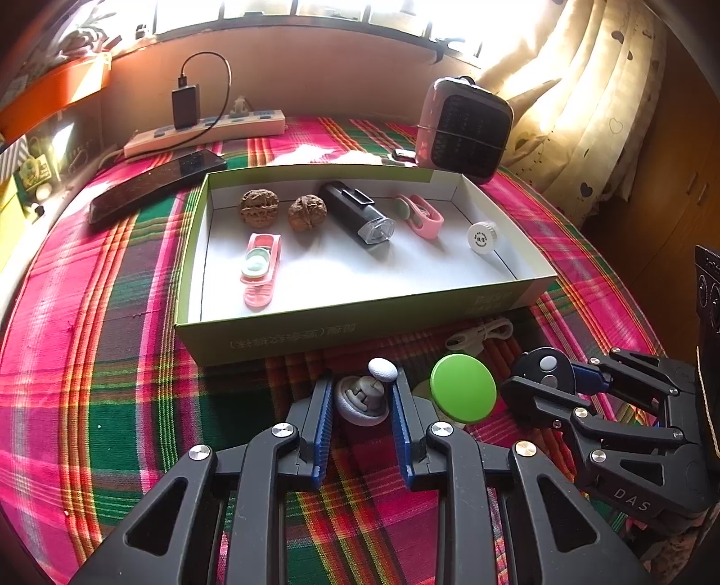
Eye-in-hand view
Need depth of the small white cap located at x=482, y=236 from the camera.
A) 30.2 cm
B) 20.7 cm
B) 20.7 cm
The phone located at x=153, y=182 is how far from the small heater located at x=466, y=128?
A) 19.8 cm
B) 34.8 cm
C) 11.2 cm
B) 34.8 cm
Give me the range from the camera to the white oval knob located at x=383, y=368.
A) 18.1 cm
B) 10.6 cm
B) 10.6 cm
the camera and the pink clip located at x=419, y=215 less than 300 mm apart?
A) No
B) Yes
B) Yes
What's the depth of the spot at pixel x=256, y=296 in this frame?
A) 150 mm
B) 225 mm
A) 150 mm
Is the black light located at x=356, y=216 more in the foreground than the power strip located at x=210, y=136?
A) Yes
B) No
A) Yes
